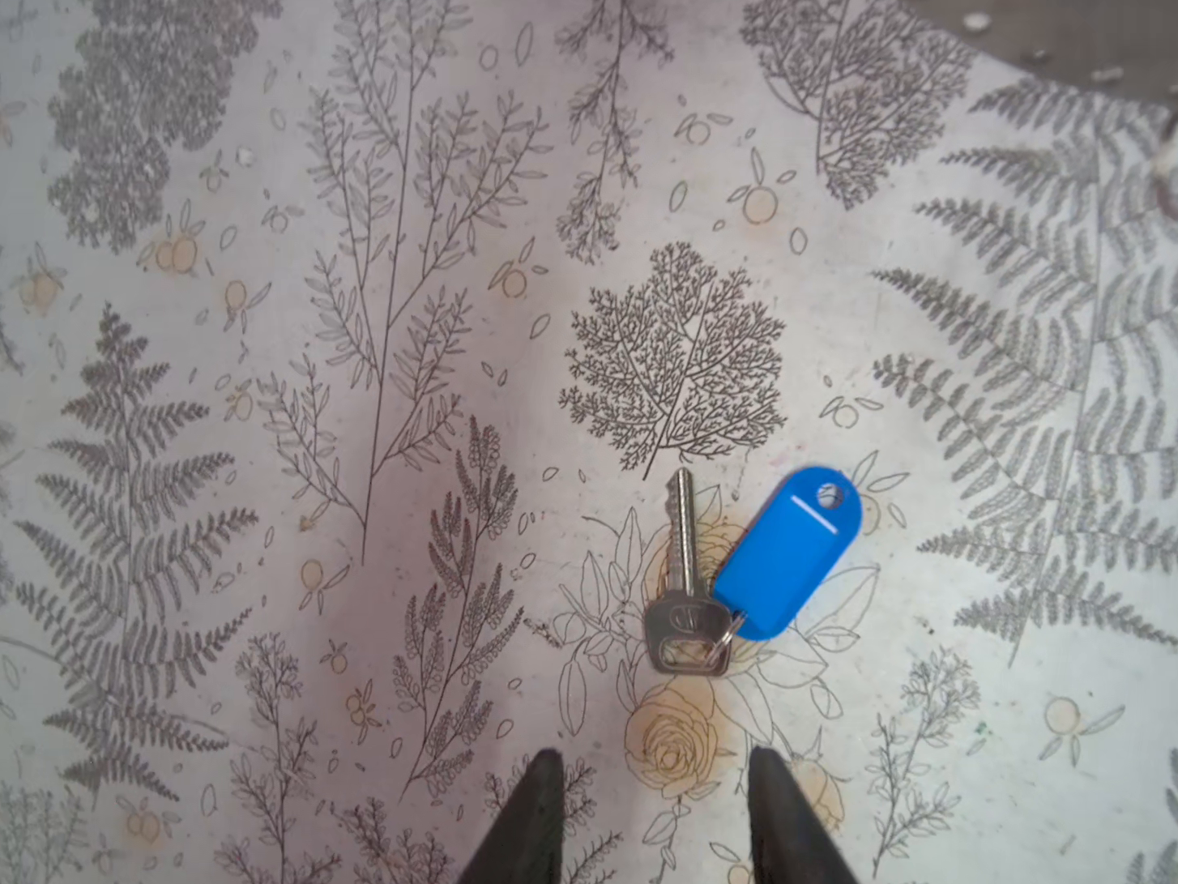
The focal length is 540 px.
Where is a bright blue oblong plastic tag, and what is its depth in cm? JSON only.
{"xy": [793, 544], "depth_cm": 14.4}
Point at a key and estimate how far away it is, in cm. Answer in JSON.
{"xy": [685, 618], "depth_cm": 14.9}
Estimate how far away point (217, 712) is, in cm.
18.1
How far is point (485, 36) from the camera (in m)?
0.16
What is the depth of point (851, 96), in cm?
14.2
